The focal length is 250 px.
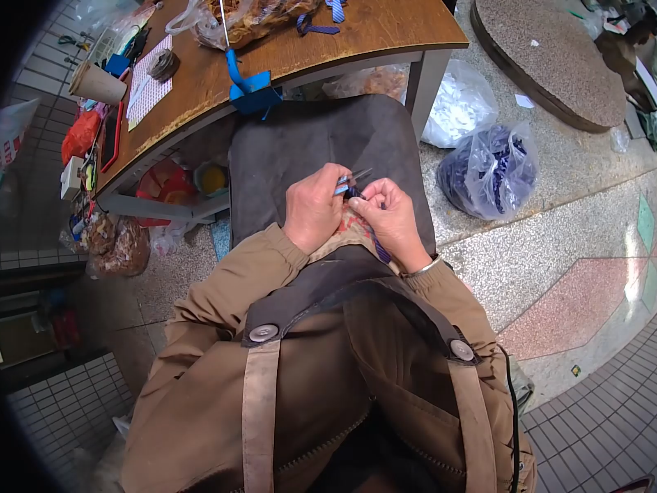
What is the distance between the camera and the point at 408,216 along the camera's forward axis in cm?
32.2

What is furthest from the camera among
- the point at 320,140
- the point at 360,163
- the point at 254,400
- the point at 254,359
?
the point at 320,140

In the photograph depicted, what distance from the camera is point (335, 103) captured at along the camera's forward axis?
41.3cm

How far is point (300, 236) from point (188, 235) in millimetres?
1104

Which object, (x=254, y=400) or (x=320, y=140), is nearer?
(x=254, y=400)

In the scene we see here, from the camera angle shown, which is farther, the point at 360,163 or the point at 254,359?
the point at 360,163

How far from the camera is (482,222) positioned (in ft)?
2.871

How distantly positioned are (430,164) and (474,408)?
0.947 metres

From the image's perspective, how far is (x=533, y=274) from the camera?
0.804 metres

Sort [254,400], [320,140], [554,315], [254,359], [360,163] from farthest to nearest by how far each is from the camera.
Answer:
[554,315]
[320,140]
[360,163]
[254,359]
[254,400]

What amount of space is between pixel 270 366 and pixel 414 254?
0.235 m

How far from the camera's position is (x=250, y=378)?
15.4 centimetres

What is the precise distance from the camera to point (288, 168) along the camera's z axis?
432mm

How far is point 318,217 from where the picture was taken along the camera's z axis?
0.303 m

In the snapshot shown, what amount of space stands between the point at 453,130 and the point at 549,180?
539 mm

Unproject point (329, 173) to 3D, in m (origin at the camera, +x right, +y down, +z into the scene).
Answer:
(0.000, -0.087, 0.296)

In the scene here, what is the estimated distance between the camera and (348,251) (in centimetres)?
34.4

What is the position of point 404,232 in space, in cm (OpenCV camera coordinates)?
(9.8, -1.9, 31.5)

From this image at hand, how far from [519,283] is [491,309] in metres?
0.168

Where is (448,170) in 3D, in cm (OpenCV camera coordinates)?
(42.9, -27.7, 80.8)

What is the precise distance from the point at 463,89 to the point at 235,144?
88.4 cm

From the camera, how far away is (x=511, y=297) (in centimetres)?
83.6
